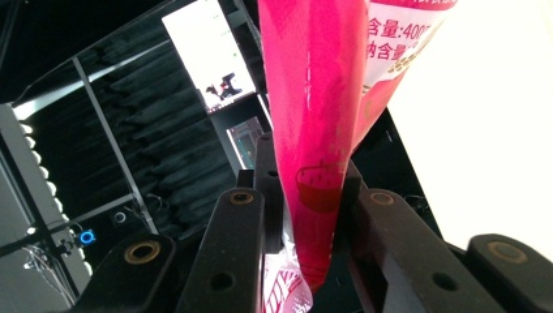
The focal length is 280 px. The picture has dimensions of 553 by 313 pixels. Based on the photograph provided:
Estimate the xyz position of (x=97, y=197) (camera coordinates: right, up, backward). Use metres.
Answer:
(-2.325, -0.530, -3.651)

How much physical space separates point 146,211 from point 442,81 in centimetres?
387.9

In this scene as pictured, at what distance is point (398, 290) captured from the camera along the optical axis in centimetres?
5.4

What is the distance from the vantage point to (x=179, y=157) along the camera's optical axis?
3.709 meters

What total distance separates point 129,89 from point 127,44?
1.903 feet

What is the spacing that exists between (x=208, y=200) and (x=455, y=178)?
138.28 inches

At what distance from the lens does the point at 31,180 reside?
3577 mm

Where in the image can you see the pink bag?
(339, 98)

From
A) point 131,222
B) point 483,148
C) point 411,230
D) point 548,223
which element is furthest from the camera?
point 131,222

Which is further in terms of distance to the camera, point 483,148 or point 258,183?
point 483,148

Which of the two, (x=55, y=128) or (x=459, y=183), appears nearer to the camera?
(x=459, y=183)

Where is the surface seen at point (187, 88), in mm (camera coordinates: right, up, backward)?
(-1165, 900, -3696)

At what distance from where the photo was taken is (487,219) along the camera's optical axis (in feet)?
1.247

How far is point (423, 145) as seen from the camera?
1.549ft

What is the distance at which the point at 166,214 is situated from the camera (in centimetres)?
370.5

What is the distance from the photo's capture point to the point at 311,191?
0.069 metres

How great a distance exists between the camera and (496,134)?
29.3 centimetres

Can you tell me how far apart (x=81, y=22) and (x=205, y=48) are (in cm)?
190.3
